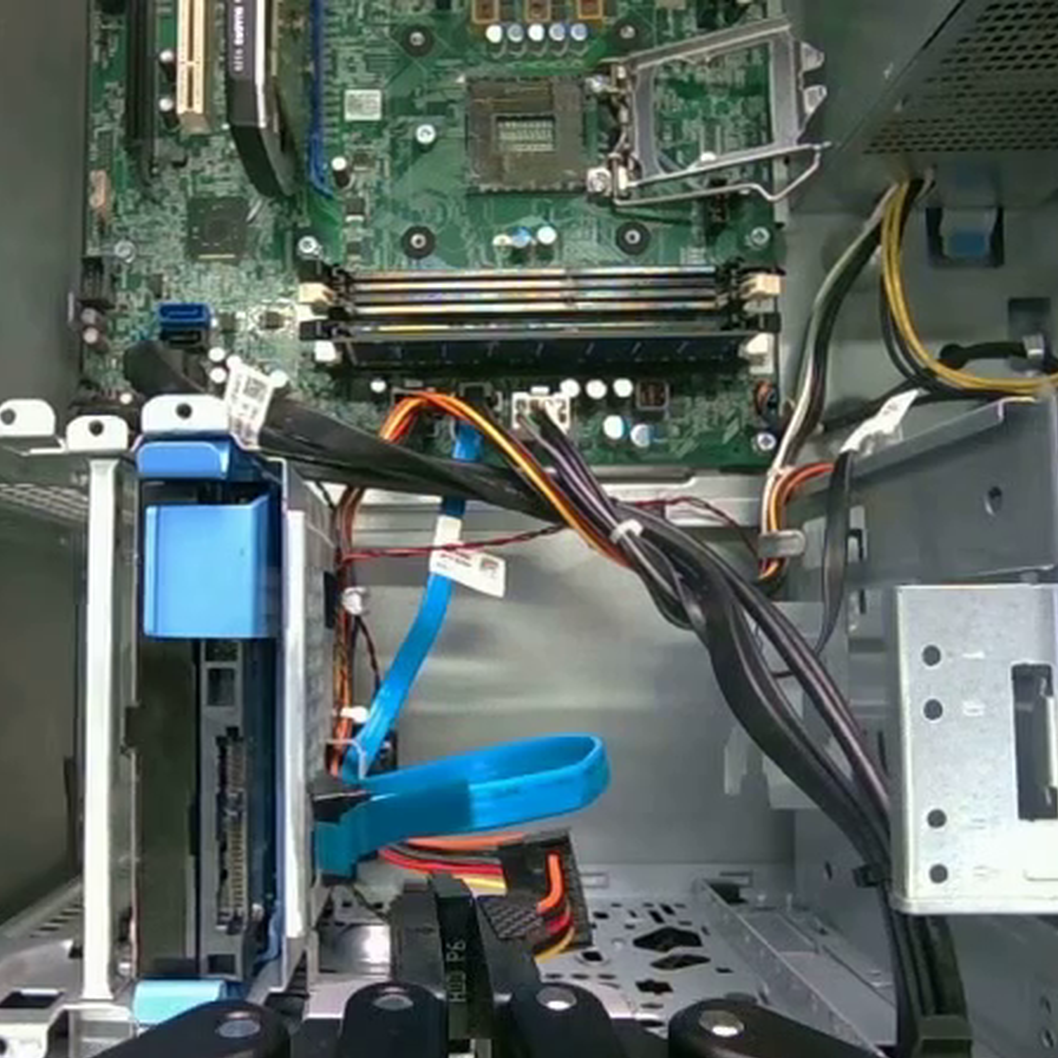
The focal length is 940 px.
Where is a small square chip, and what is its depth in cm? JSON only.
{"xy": [218, 218], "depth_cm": 33.4}
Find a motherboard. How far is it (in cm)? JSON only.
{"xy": [369, 199], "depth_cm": 33.3}
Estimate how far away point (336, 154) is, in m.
0.335
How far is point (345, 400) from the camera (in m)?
0.328
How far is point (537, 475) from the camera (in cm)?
27.0
